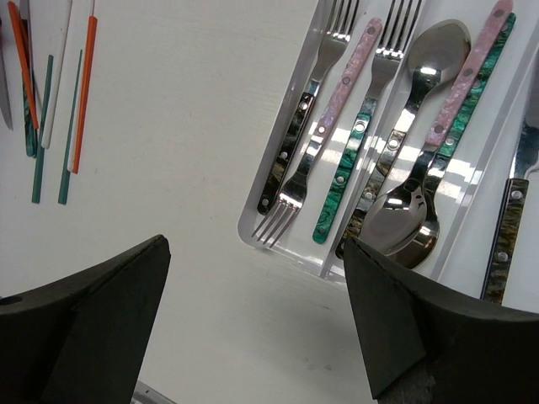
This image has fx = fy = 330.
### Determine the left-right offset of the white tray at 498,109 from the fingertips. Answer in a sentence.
The left-right offset of the white tray at 498,109 with respect to the end effector is 7.1 in to the right.

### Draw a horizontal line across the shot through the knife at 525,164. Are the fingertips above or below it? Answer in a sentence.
The fingertips appear below the knife at 525,164 in the shot.

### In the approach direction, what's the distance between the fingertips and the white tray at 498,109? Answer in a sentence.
For the fingertips to be even with the white tray at 498,109, the arm must advance 5.3 in.

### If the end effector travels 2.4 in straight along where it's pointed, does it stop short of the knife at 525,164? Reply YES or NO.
YES

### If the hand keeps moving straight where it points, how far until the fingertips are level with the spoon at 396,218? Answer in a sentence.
The forward offset of the spoon at 396,218 from the gripper's fingertips along the approach axis is 2.7 in.

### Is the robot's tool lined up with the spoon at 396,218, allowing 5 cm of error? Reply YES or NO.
NO

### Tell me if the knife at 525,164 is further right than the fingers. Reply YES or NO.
YES

